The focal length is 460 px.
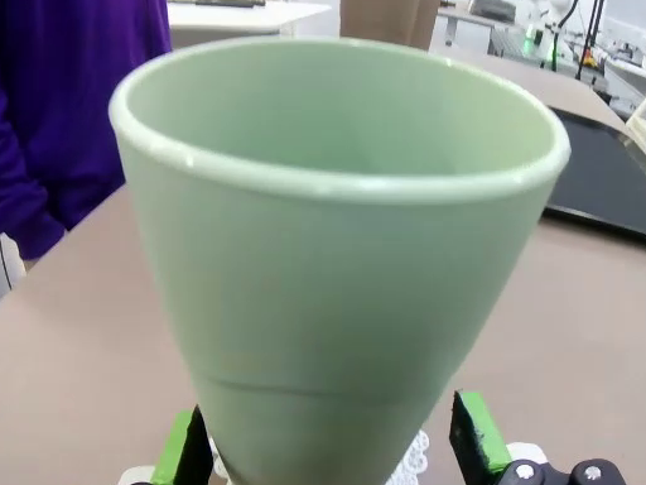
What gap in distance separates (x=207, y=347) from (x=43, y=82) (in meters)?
0.524

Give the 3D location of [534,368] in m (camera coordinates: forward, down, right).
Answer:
(0.230, 0.069, 0.118)

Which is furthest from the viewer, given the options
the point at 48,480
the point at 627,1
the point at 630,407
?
the point at 627,1

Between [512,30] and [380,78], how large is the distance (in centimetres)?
269.3

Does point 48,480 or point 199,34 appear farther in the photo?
point 199,34

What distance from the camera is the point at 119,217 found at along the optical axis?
314 mm

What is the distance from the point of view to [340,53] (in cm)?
11.1

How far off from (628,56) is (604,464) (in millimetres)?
2719

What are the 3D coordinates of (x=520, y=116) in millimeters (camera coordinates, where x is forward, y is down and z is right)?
(89, -27, 42)

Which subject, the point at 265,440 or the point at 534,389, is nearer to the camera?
the point at 265,440

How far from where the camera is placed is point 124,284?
0.845 ft

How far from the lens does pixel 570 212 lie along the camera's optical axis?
14.03 inches

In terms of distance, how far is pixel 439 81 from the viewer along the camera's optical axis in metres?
0.108

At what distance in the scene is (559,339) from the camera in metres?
0.250

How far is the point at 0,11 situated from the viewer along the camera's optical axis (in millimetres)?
378

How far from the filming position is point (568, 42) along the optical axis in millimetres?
2119

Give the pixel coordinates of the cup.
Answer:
[331, 265]

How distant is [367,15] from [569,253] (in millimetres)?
296
